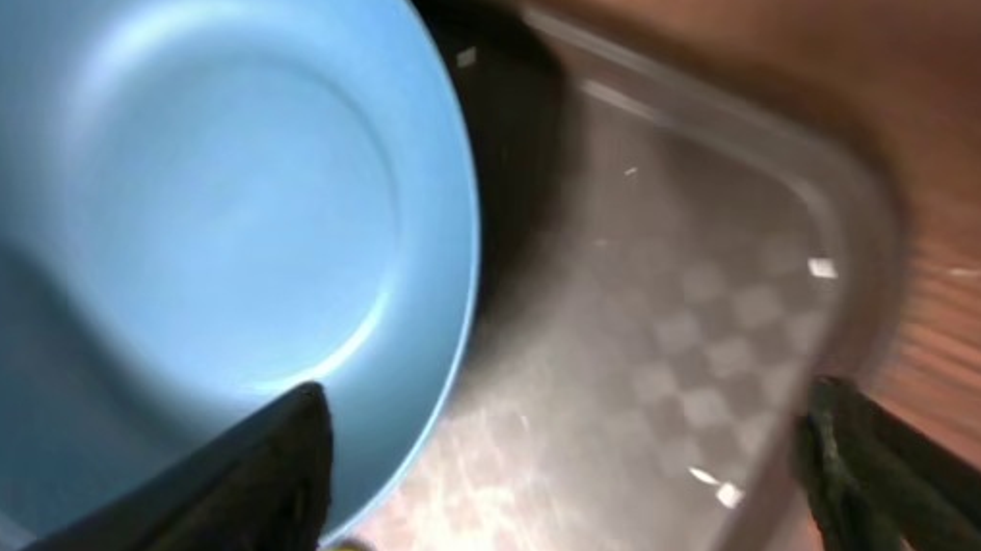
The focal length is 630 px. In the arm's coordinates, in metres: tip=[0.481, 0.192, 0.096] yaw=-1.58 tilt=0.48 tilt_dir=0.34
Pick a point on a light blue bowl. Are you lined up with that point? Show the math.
Light blue bowl: at (211, 210)
Where the gripper would land: (615, 323)
Gap right in the picture ~ -0.145 m
Gap up in the picture ~ 0.034 m
Picture right, in the arm's axes = (cos(yaw), sin(yaw)) = (cos(-1.58), sin(-1.58)) = (-0.009, -1.000)
Picture up, in the arm's axes = (-sin(yaw), cos(yaw)) = (1.000, -0.009)
Move = gap right * picture right + gap up * picture up = -0.145 * (-0.009, -1.000) + 0.034 * (1.000, -0.009) = (0.035, 0.145) m
Goal = tip + move = (0.481, 0.192) + (0.035, 0.145) = (0.516, 0.337) m
Length of the move = sqrt(0.035**2 + 0.145**2) = 0.149 m
Lined up (within 0.02 m)? 0.149 >= 0.02, so no
